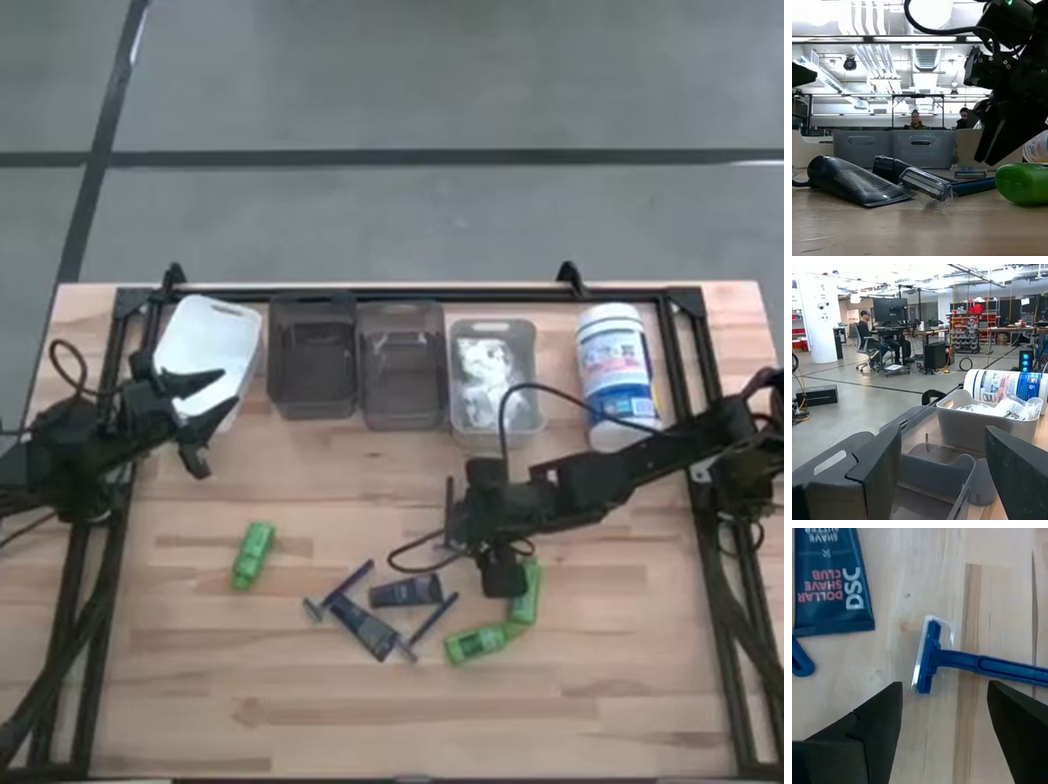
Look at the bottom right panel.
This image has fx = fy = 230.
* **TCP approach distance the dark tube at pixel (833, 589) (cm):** 4
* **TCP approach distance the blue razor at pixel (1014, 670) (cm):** 2
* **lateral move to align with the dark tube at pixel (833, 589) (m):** left by 0.06
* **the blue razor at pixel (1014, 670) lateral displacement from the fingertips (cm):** right by 4
